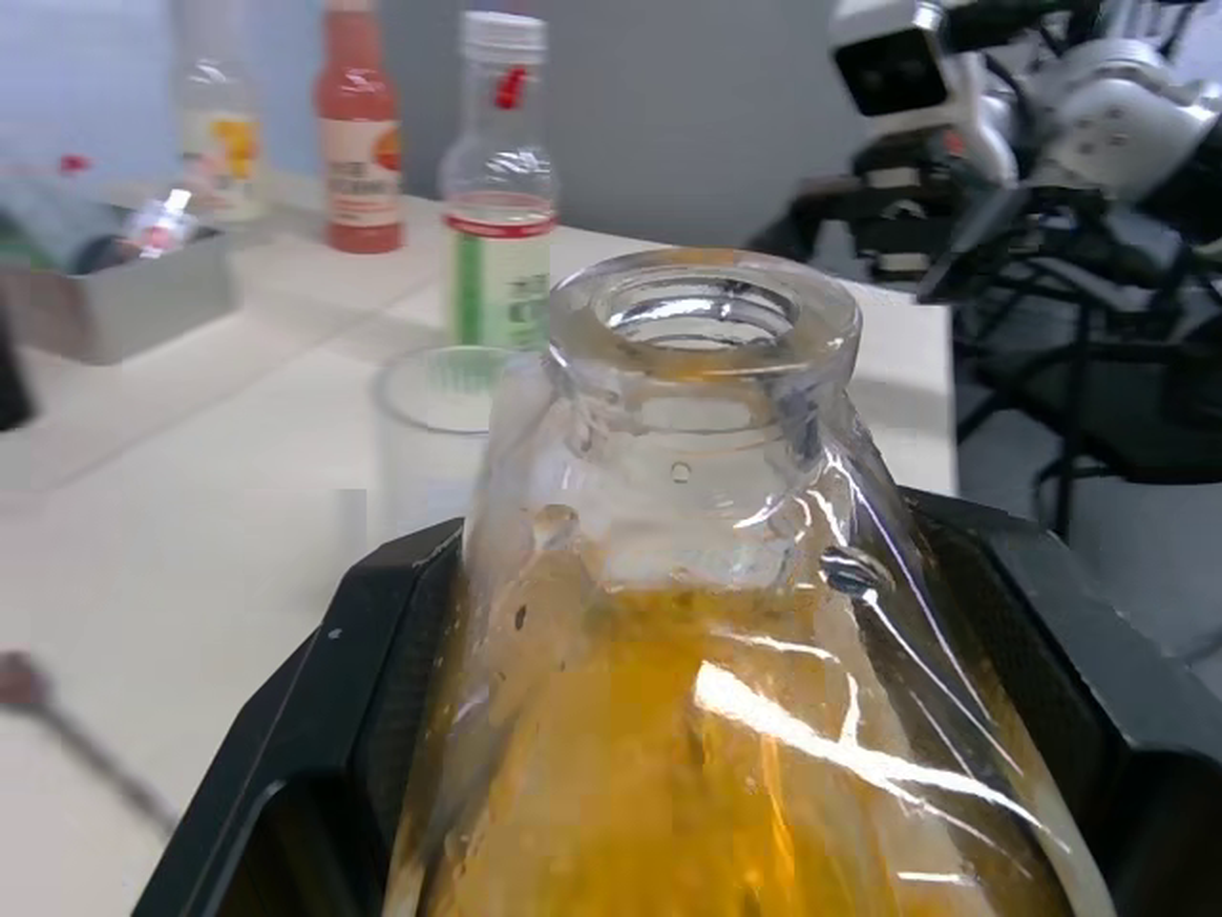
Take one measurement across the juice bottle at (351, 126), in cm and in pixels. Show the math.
Physical size ≈ 6.0 cm
Edges: (321, 129), (397, 123)
Size in the image = √((397 − 321)² + (129 − 123)²) = 76 px
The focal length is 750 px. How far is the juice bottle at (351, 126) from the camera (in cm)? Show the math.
Depth = focal length × physical size / size in the image = 750 × 6.0 / 76 = 59.2 cm
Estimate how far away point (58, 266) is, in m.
0.46
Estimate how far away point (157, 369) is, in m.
0.43
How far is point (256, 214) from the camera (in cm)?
59.6
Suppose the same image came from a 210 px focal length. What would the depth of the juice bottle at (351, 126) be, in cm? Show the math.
Depth = focal length × physical size / size in the image = 210 × 6.0 / 76 = 16.6 cm
